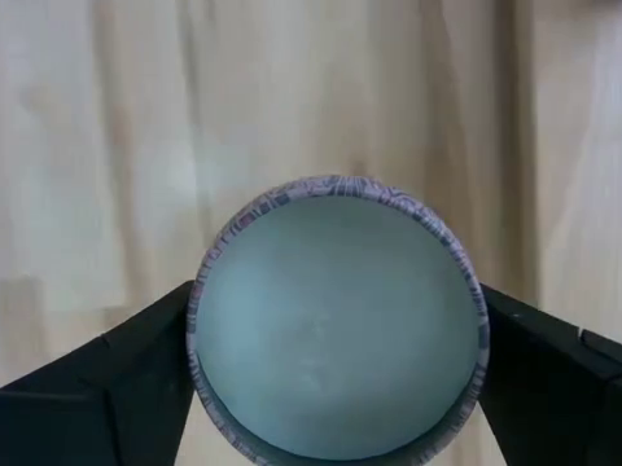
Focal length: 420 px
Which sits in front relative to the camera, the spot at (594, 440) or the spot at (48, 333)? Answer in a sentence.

For the spot at (594, 440) versus the spot at (48, 333), closer to the camera is the spot at (594, 440).

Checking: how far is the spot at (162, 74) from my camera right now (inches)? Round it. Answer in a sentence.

Measured from the camera, the spot at (162, 74) is 8 inches away.

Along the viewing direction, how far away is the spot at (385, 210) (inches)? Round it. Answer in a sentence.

The estimated depth of the spot at (385, 210) from the camera is 3 inches.

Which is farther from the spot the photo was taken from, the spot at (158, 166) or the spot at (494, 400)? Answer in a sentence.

Between the spot at (158, 166) and the spot at (494, 400), the greater distance from the camera belongs to the spot at (158, 166).

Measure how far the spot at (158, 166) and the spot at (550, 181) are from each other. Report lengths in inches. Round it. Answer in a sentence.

The spot at (158, 166) and the spot at (550, 181) sit about 7 inches from each other.

